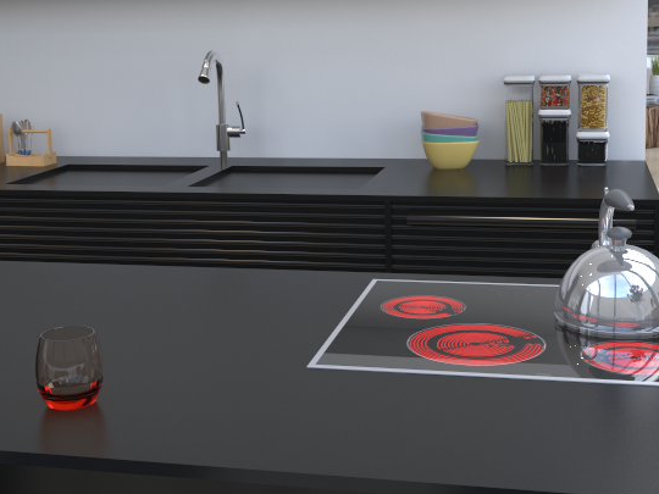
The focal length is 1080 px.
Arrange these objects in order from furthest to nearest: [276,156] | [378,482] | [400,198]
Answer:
[276,156] → [400,198] → [378,482]

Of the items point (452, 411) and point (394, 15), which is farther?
point (394, 15)

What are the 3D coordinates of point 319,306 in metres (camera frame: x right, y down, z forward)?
(-0.02, 0.11, 2.06)

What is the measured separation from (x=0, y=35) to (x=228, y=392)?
3121mm

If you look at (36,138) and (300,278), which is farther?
(36,138)

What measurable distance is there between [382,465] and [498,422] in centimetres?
21

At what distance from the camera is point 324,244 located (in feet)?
10.9

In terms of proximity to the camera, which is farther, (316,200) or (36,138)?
(36,138)

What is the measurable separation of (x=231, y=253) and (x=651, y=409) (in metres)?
2.05

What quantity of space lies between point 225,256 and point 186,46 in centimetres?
110

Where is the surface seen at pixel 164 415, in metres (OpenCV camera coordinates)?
(-0.23, 0.23, 1.53)

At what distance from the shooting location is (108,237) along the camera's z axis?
11.5 feet

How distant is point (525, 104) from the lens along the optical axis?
12.3 feet

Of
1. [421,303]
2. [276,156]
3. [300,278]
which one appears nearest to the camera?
[421,303]

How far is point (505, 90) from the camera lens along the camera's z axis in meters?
3.75

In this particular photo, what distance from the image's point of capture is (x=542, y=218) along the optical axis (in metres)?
3.16

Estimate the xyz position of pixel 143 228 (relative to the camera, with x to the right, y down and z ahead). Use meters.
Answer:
(-0.60, -0.06, 3.46)

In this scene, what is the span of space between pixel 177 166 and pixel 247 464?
274cm

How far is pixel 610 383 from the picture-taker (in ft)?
5.30

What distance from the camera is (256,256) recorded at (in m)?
3.40

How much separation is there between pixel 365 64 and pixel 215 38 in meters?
0.60

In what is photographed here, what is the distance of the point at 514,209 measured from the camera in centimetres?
318

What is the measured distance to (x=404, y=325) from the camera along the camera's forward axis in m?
1.93
